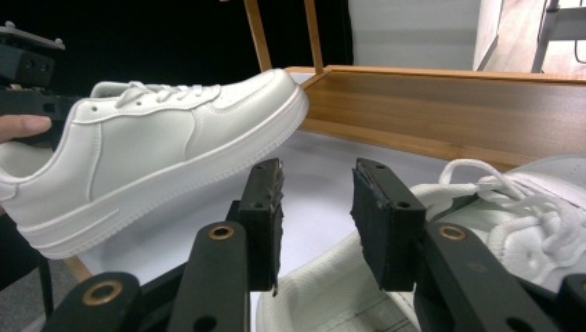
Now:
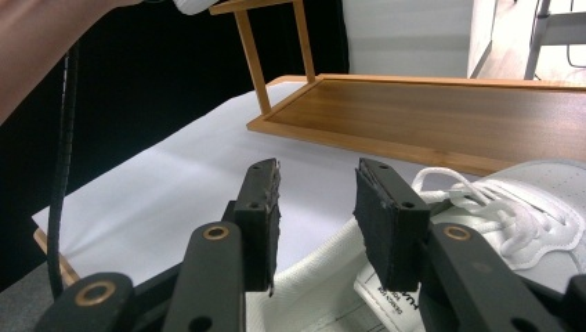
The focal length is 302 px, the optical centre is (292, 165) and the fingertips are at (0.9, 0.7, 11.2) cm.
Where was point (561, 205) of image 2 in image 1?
out of view
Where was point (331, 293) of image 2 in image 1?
[350, 289]
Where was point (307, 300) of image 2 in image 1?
[328, 295]
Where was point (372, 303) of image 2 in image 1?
[397, 298]
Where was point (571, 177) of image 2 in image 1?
out of view
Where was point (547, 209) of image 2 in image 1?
[583, 205]
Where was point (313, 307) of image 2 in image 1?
[332, 303]
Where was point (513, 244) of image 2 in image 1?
[557, 240]
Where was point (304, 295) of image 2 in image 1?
[325, 290]
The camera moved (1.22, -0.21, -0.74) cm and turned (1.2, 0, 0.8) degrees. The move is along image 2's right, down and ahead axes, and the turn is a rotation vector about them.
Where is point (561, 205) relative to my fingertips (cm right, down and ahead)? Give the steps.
In image 1: out of view, so can't triangulate
Estimated depth ≈ 17.0 cm
Right of the camera ≈ 15.4 cm
Down from the camera ≈ 2.3 cm
From the fingertips = (right, down, depth) - fingertips = (15.4, 2.3, 17.0) - (0.9, 0.7, 11.2) = (14.5, 1.6, 5.8) cm
Between the fingers? no
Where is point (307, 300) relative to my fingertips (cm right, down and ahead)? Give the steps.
In image 1: (328, 295)
Lens distortion: small
With the camera's turn undone = (328, 295) rotated by (-1.2, 0, -0.8) degrees = (330, 302)
Shift in x = 330 - 307 = 23 px
Pixels from centre = 330 - 292 = 38 px
Depth = (focal length * move right - pixels from centre * move ahead) / shift = (302 * 1.22 - 38 * (-0.74)) / 23 = (368.44 - (-28.12)) / 23 = 396.56 / 23 = 17.2 cm
Right of the camera = (x - centre x) * depth / focal length = (307 - 292) * 17.2 / 302 = 0.9 cm
Down from the camera = (y - centre y) * depth / focal length = (300 - 165) * 17.2 / 302 = 7.7 cm
From the fingertips = (right, down, depth) - fingertips = (0.9, 7.7, 17.2) - (0.9, 0.7, 11.2) = (0.0, 7.0, 6.0) cm
Between the fingers? no
